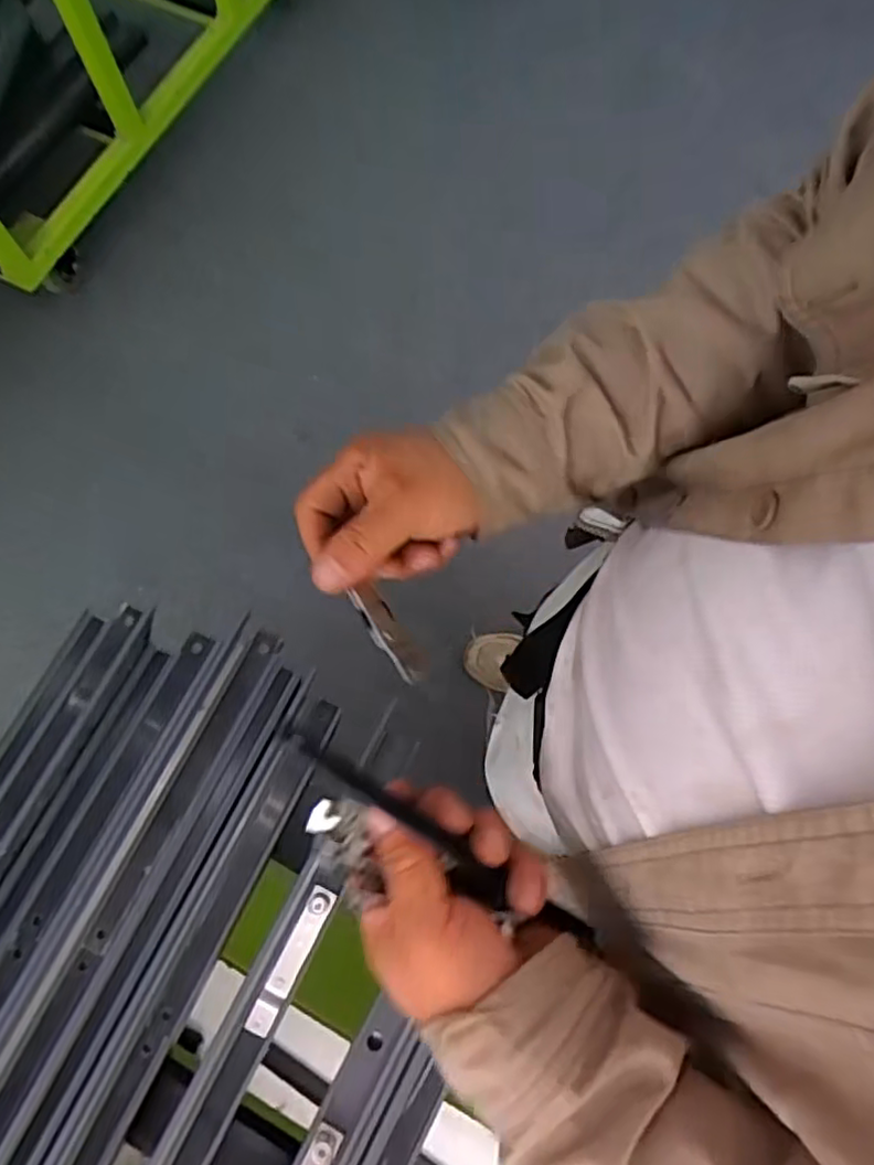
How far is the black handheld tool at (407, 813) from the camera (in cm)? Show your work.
Edge pixels: (283, 724), (590, 945)
Real size across the view ≈ 17.4 cm
Size in pixels = √((590 − 283)² + (945 − 724)²) = 378 px
Focal length ≈ 710 px
Distance = focal length × real size ÷ size in pixels = 710 × 17.4 ÷ 378 = 32.7 cm
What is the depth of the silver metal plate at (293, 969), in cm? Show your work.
Edge pixels: (328, 891), (254, 1035)
Real size across the view ≈ 9.8 cm
Size in pixels = √((328 − 254)² + (1035 − 891)²) = 162 px
Distance = focal length × real size ÷ size in pixels = 710 × 9.8 ÷ 162 = 43.0 cm
